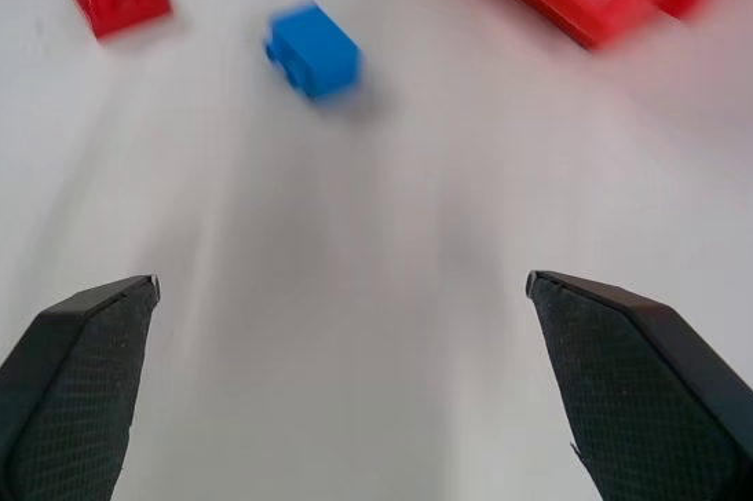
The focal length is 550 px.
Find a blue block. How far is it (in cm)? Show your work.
Position in the image: (320, 58)
Endpoints: (275, 16), (346, 87)
Span in pixels = √((346 - 275)² + (87 - 16)²) = 100 px
Real span ≈ 3.7 cm
Distance = focal length · real span / span in pixels = 550 · 3.7 / 100 = 20.4 cm
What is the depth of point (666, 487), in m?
0.065
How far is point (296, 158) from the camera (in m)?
0.191
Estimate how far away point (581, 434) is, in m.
0.084
